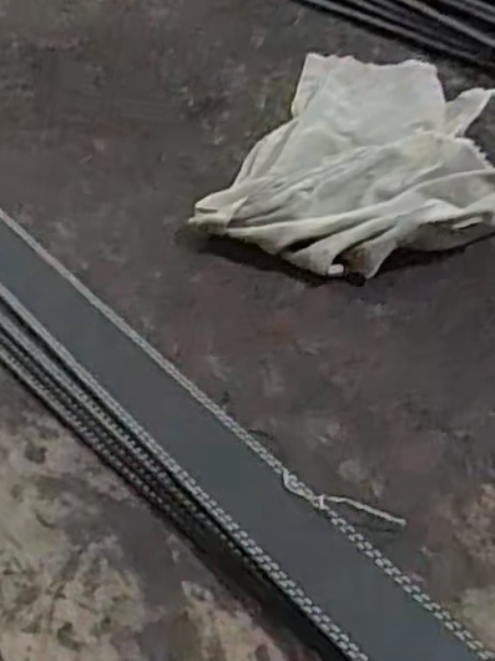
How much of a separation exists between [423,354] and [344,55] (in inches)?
11.34

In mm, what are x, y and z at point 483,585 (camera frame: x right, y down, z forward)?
(77, 83, 278)

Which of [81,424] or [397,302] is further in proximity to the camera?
[397,302]

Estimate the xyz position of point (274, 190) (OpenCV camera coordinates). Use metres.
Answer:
(0.013, -0.068, 0.416)

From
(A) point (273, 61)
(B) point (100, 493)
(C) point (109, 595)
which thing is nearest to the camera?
(C) point (109, 595)

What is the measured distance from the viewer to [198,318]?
1.233 feet

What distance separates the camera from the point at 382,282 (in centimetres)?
39.3

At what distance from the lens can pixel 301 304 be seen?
38.5cm

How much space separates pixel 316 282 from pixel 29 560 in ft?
0.599

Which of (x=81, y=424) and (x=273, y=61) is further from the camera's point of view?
(x=273, y=61)

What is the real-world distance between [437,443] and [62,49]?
1.361 ft

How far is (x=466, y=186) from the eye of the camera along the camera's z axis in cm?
40.9

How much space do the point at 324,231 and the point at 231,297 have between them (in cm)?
5.2

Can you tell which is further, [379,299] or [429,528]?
[379,299]

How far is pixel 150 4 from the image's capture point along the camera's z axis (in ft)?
2.151

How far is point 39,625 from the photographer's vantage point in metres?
0.268

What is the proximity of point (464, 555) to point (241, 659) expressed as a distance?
8.3cm

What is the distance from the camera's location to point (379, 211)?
39.1 centimetres

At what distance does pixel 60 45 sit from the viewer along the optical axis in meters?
0.602

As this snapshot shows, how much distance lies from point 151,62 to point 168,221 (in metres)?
0.199

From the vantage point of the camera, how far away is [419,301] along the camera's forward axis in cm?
38.3

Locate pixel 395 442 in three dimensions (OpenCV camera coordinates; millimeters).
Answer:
(56, 42, 324)

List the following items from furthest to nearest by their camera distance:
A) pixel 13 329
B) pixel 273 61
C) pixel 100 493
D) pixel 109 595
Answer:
1. pixel 273 61
2. pixel 13 329
3. pixel 100 493
4. pixel 109 595
